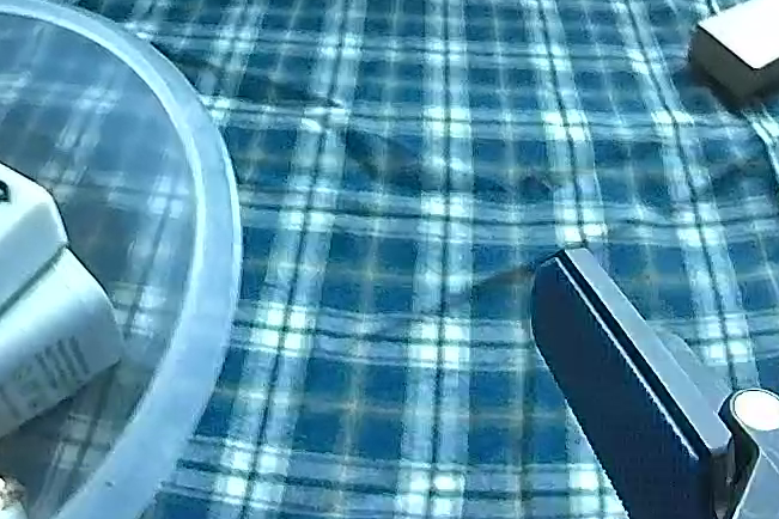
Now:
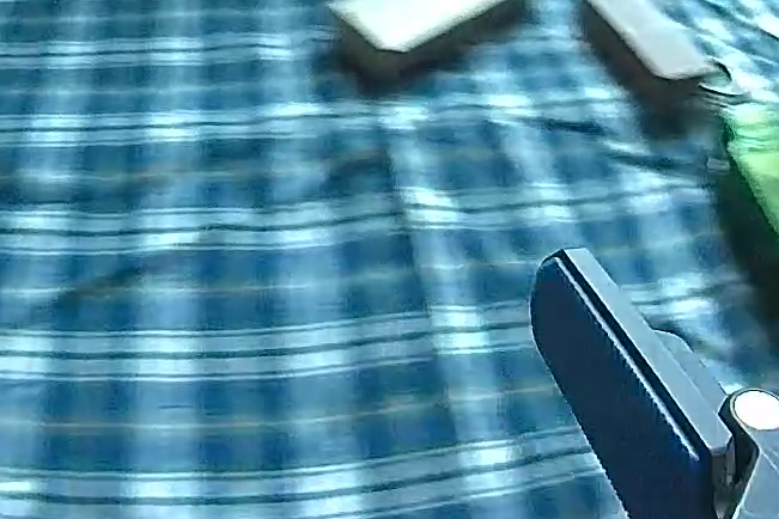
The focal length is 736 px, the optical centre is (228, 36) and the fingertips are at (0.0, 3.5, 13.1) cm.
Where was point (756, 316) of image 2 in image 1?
out of view
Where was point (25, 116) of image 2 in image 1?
[411, 106]
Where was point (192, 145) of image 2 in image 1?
[584, 144]
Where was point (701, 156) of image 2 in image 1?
out of view
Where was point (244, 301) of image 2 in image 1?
[653, 293]
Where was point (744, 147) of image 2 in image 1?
out of view
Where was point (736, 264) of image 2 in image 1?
out of view
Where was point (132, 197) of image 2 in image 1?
[536, 190]
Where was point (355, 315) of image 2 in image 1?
[755, 307]
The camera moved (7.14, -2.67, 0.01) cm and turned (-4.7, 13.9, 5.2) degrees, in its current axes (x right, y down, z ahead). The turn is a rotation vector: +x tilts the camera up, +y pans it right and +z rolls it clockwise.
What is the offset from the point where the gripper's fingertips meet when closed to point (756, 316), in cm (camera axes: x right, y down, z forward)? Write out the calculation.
In image 1: out of view, so can't triangulate
Depth ≈ 16.8 cm
Right of the camera ≈ 16.0 cm
Down from the camera ≈ 8.5 cm
From the fingertips = (right, down, depth) − fingertips = (16.0, 8.5, 16.8) − (0.0, 3.5, 13.1) = (16.0, 5.0, 3.7) cm
Is that point where the fingertips would close? no
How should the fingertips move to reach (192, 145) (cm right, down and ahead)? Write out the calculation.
In image 1: (584, 144)
Lens distortion: too large to triangulate
Depth ≈ 23.3 cm
Right of the camera = (x − centre x) × depth / focal length = (192 − 228) × 23.3 / 736 = -1.1 cm
Down from the camera = (y − centre y) × depth / focal length = (145 − 36) × 23.3 / 736 = 3.5 cm
From the fingertips = (right, down, depth) − fingertips = (-1.1, 3.5, 23.3) − (0.0, 3.5, 13.1) = (-1.1, 0.0, 10.2) cm
Is that point where the fingertips would close? no
